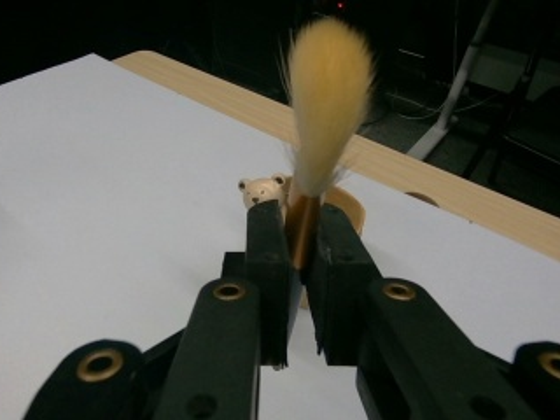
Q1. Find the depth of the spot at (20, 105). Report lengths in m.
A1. About 0.48 meters.

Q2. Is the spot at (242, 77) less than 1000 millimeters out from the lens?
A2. no

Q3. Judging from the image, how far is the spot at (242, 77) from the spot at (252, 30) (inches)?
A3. Best guess: 9 inches.

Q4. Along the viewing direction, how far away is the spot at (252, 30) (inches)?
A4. Approximately 63 inches.

